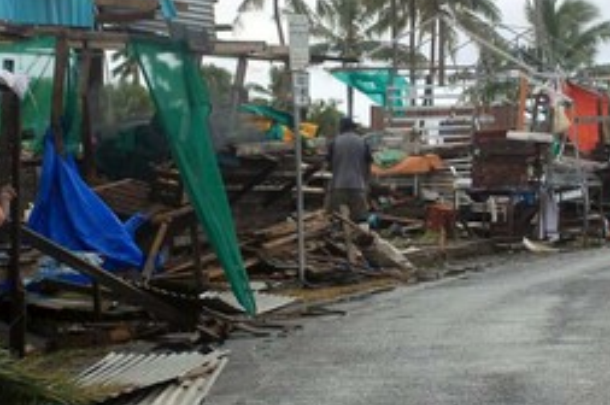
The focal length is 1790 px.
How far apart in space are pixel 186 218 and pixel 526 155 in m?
11.2

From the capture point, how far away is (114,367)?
1201 cm

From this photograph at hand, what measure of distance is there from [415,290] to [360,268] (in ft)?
5.22

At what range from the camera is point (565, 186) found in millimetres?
28839

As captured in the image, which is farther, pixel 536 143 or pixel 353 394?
pixel 536 143

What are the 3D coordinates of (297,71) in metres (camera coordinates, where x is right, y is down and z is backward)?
(-0.08, -1.44, -19.62)

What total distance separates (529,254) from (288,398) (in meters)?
16.5

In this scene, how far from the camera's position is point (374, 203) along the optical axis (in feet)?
88.6

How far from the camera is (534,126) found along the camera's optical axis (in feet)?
106

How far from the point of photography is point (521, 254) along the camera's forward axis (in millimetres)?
26644

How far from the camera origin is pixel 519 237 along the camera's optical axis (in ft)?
91.8

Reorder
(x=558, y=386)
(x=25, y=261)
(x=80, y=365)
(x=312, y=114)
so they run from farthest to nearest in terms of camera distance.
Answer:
(x=312, y=114) → (x=25, y=261) → (x=80, y=365) → (x=558, y=386)

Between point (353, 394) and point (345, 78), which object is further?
point (345, 78)

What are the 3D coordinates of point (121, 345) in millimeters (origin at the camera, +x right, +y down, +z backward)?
(-1434, 1120, -14206)

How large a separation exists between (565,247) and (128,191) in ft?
38.4

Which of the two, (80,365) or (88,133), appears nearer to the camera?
(80,365)

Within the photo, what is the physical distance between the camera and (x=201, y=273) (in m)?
16.9

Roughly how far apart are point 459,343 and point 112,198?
561 centimetres

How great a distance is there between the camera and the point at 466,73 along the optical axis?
35.5m

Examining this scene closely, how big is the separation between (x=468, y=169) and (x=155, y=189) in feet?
41.0

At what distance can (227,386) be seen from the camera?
11106 millimetres

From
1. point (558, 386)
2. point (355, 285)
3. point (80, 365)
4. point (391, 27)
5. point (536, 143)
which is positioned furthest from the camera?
point (391, 27)

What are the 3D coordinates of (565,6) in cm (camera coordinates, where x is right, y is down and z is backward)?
(979, -737, -6691)
